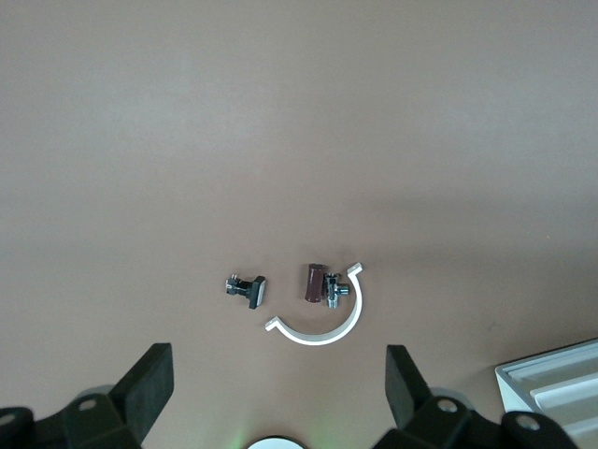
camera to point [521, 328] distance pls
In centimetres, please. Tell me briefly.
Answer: Point [521, 328] sits 64.9 centimeters from the camera.
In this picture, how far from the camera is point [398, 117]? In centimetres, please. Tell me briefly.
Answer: The distance from the camera to point [398, 117] is 57.8 centimeters.
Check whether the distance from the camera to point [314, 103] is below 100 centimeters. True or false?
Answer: True.
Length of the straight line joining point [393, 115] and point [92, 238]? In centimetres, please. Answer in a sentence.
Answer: In the real scene, point [393, 115] and point [92, 238] are separated by 54.8 centimeters, point to point.
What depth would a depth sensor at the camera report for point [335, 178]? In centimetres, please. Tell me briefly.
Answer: The depth at point [335, 178] is 59.8 centimeters.
